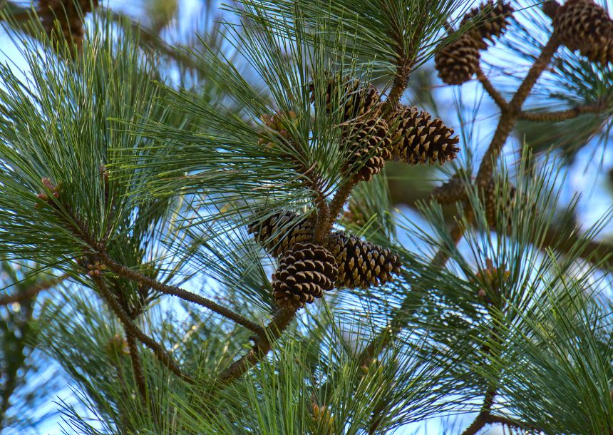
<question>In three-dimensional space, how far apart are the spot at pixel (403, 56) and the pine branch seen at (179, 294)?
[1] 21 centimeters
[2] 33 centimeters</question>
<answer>2</answer>
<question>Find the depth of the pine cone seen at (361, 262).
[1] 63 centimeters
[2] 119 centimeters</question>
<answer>2</answer>
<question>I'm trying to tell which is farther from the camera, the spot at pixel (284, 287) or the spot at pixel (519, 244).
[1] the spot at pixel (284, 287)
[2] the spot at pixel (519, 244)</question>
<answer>2</answer>
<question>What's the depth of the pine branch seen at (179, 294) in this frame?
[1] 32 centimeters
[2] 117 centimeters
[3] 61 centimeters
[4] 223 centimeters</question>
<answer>2</answer>
